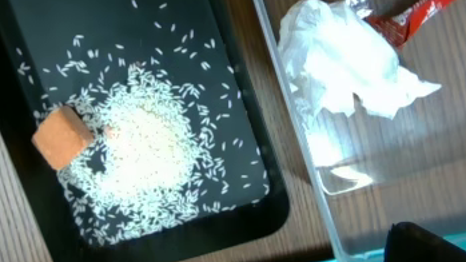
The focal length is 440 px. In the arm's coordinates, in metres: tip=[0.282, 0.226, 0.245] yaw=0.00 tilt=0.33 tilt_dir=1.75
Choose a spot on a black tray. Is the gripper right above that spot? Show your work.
Black tray: at (14, 28)
Going straight down, the gripper lands at: (198, 88)
Offset right in the picture: about -0.147 m
Offset up in the picture: about 0.044 m
Picture right, in the arm's axes = (cos(yaw), sin(yaw)) = (cos(0.00), sin(0.00)) = (1.000, 0.000)
Picture up, in the arm's axes = (-sin(yaw), cos(yaw)) = (0.000, 1.000)
Move = offset right * picture right + offset up * picture up = -0.147 * (1.000, 0.000) + 0.044 * (0.000, 1.000) = (-0.147, 0.044) m
Target = tip + move = (0.282, 0.226) + (-0.147, 0.044) = (0.135, 0.270) m
Distance to move = sqrt((-0.147)^2 + 0.044^2) = 0.153 m
Lined up (within 0.02 m)? 0.153 >= 0.02, so no
